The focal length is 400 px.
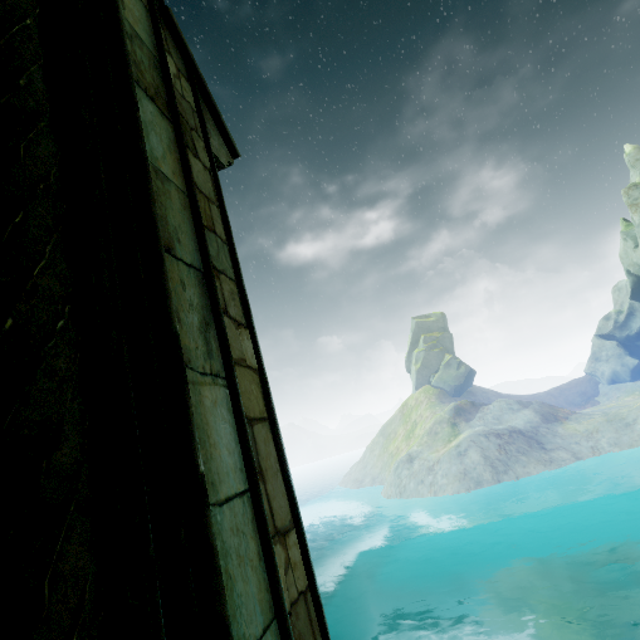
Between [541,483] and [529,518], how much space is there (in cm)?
509

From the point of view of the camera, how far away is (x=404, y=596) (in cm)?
3080

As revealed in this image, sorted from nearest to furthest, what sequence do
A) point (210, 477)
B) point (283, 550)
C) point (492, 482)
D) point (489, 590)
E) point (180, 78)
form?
point (210, 477) → point (283, 550) → point (180, 78) → point (489, 590) → point (492, 482)

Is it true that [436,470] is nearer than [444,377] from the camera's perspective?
Yes

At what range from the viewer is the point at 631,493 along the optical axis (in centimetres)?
3119

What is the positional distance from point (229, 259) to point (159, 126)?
2.77 ft

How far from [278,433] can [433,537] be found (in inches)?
1505

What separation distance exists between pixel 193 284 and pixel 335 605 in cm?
4430

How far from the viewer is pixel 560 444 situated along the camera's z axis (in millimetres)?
40993

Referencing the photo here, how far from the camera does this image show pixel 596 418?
141 ft

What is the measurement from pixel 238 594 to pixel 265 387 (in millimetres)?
1141

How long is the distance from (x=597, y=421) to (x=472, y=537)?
63.5 ft

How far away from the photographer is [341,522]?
5834 cm

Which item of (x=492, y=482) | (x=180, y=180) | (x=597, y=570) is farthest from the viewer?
(x=492, y=482)

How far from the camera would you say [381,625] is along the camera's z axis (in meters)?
30.7

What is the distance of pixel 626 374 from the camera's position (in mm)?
59135

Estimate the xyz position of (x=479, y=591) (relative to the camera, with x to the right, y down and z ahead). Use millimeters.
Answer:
(11251, 19353, 29333)

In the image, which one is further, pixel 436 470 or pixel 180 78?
pixel 436 470

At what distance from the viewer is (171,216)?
185 centimetres

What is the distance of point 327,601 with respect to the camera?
3820 cm

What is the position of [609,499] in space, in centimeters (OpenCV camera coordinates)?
(2143, 1341, 3107)

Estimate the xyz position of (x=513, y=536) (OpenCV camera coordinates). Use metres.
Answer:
(14.64, 16.51, 31.51)

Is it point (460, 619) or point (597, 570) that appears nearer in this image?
point (597, 570)
